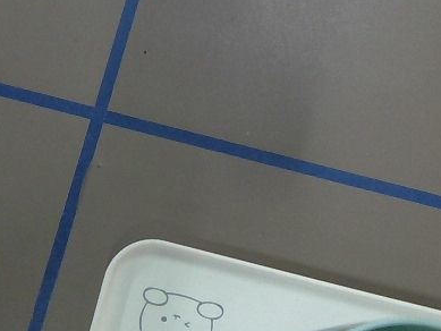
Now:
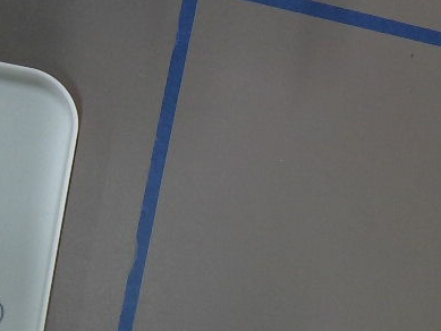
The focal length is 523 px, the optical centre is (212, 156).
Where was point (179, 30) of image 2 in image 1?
out of view
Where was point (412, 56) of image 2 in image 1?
out of view
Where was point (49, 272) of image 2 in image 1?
out of view
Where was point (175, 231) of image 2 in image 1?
out of view
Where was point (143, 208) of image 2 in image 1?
out of view
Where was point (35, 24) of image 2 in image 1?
out of view
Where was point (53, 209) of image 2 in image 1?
out of view
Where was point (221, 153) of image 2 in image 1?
out of view
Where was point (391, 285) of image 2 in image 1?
out of view
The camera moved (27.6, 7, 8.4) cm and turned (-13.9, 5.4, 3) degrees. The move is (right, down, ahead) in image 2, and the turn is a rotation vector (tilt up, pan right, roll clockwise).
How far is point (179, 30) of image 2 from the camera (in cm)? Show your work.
Match in image 1: out of view, so can't triangulate
Depth: about 35.2 cm
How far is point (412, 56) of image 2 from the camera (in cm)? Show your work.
Match in image 1: out of view, so can't triangulate
Depth: about 37.5 cm
